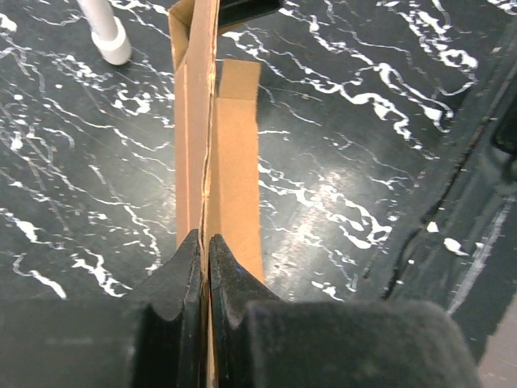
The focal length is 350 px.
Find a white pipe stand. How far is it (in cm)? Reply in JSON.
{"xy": [110, 36], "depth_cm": 35.2}
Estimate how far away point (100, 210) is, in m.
0.39
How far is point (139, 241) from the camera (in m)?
0.39
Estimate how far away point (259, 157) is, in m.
0.40
